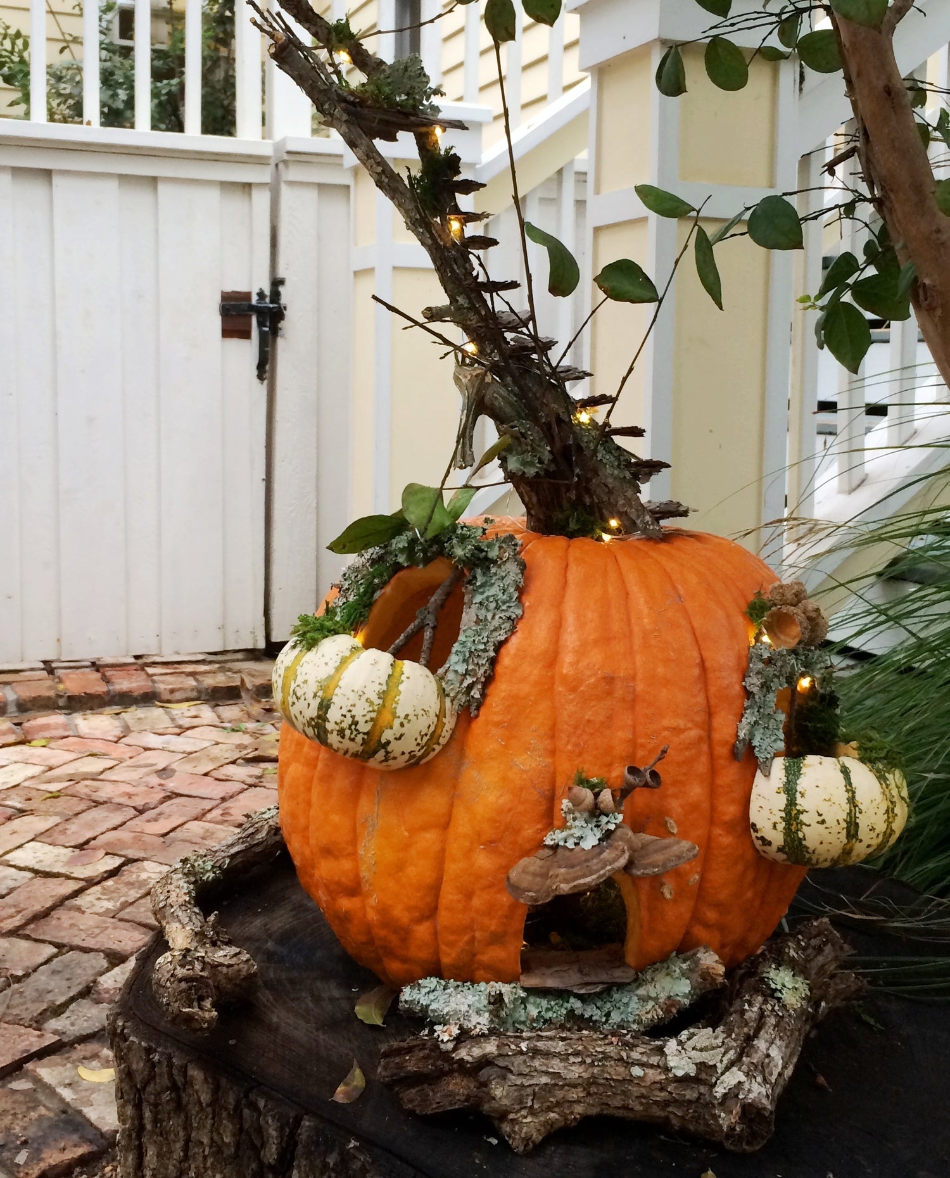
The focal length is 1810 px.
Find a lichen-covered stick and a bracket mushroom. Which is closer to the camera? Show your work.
Lichen-covered stick: at (199, 935), depth ≈ 114.2 cm
Bracket mushroom: at (593, 864), depth ≈ 99.6 cm
Depths: 99.6 < 114.2
Answer: bracket mushroom
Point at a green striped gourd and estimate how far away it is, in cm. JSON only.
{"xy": [363, 702], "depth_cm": 101.4}
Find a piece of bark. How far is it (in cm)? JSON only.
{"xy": [644, 1068], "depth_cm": 100.2}
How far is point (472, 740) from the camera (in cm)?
106.7
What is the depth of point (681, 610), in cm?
108.8
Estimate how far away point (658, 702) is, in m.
1.062
